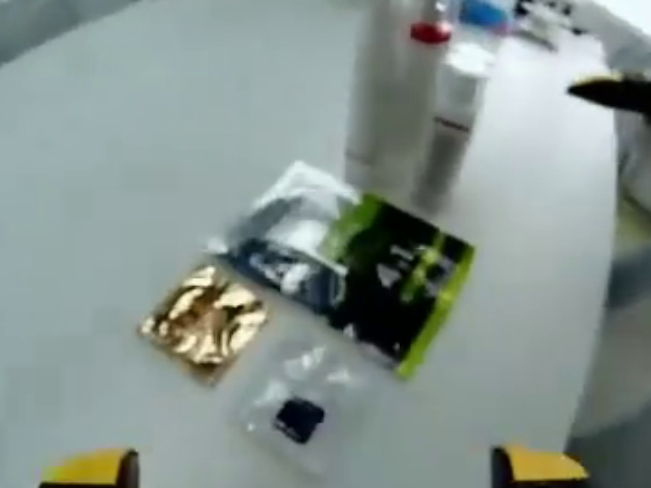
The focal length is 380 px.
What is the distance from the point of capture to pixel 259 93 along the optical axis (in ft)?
1.37

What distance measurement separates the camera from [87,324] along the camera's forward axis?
21.2cm

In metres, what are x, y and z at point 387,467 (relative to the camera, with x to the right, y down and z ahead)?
(0.034, 0.114, 0.173)

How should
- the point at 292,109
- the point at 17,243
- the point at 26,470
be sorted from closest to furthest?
the point at 26,470 → the point at 17,243 → the point at 292,109

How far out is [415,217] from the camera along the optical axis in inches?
11.33

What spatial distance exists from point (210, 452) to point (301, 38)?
59.2 cm

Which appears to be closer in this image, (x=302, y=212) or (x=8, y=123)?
(x=302, y=212)

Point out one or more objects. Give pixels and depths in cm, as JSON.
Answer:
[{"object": "white round table", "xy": [13, 243], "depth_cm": 25.2}]

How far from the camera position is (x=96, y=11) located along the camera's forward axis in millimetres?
1159

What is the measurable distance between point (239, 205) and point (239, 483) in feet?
0.65

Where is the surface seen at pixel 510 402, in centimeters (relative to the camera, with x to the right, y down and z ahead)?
(11.5, 9.2, 20.0)

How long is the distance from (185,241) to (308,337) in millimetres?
115

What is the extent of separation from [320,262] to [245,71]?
33.3 centimetres

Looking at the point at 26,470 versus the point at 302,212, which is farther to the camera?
the point at 302,212

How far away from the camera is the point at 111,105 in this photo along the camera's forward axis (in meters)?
0.40

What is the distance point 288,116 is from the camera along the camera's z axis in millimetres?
383

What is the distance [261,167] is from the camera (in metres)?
0.32

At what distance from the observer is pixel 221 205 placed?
11.41 inches
